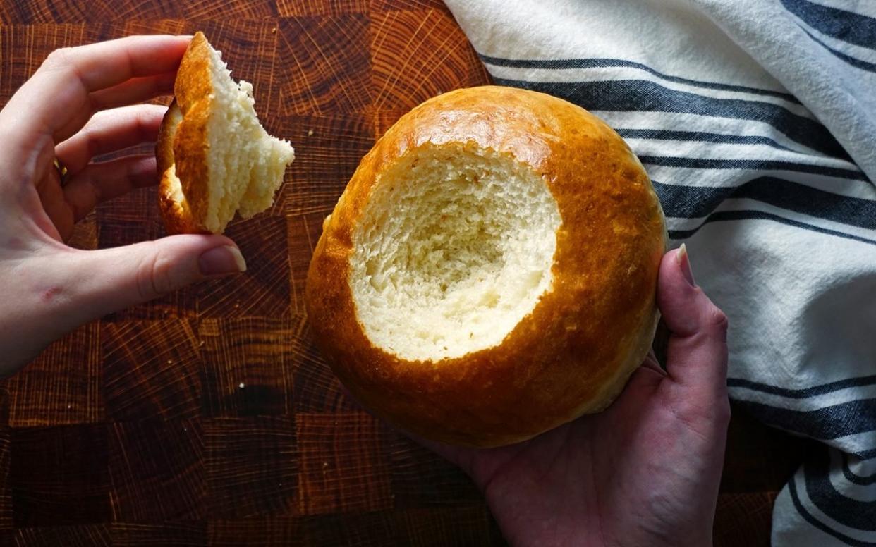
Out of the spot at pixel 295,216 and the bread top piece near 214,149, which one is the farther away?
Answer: The spot at pixel 295,216
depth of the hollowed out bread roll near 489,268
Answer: 45 cm
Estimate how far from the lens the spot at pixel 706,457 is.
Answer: 46 cm
